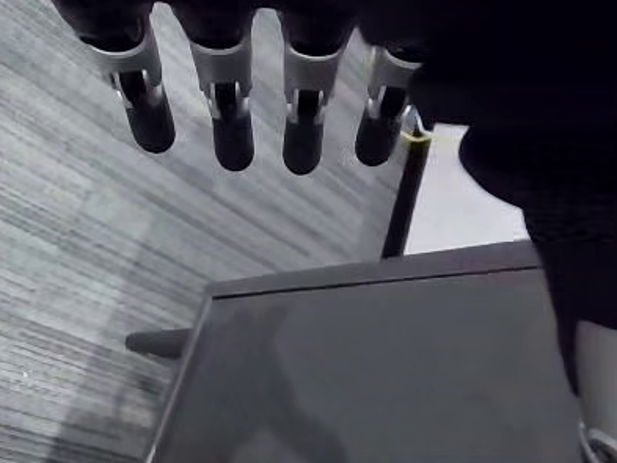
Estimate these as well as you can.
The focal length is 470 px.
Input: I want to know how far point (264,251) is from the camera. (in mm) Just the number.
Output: 754
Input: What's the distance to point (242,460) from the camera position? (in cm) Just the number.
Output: 34.0
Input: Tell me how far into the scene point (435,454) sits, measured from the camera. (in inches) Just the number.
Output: 8.9
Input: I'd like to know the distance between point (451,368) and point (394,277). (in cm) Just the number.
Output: 7.8
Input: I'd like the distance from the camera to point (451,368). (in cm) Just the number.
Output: 24.1
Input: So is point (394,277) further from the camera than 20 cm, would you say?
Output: yes
